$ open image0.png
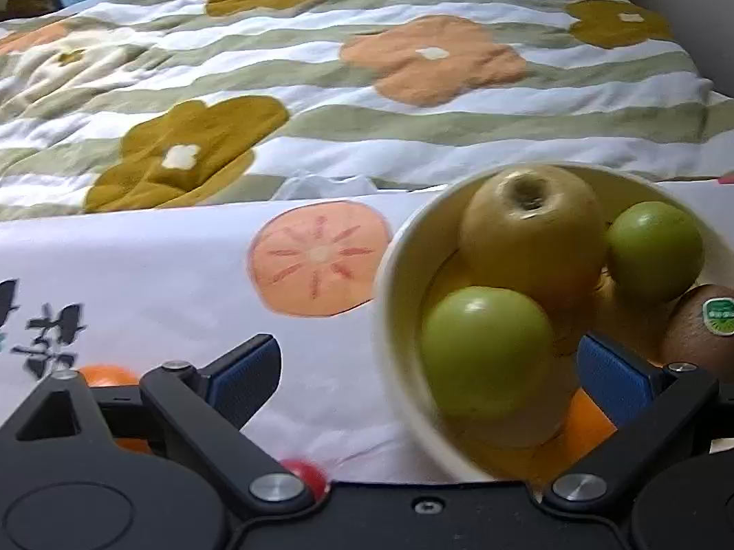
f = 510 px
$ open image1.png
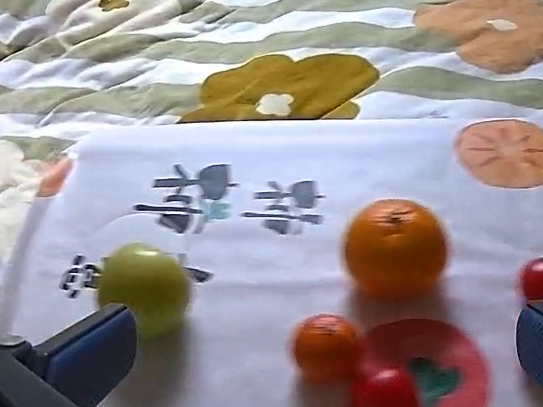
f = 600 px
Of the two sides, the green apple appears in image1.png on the left.
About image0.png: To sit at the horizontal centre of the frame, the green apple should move left.
